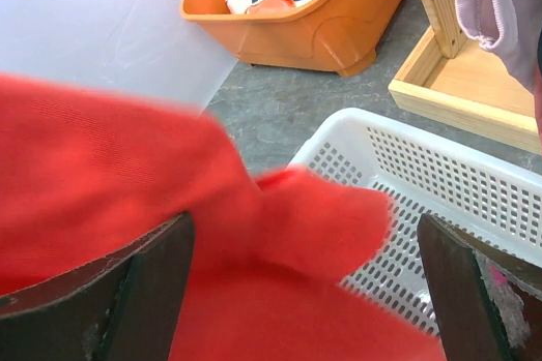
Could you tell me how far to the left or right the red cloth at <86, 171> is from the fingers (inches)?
Left by 3 in.

